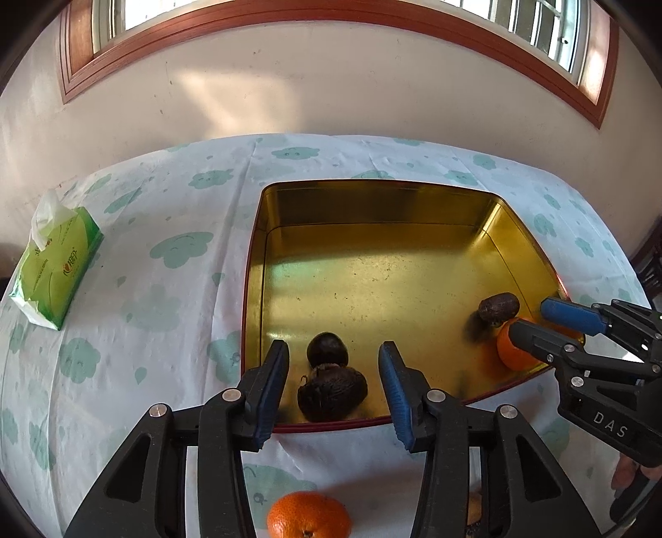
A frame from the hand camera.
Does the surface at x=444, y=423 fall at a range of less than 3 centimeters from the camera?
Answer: No.
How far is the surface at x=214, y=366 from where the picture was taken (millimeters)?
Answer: 150 millimeters.
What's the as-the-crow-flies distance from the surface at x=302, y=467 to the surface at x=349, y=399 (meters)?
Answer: 0.055 meters.
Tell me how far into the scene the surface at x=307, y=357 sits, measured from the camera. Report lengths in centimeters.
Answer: 14.5 centimeters.
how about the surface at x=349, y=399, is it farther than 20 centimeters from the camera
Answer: No.
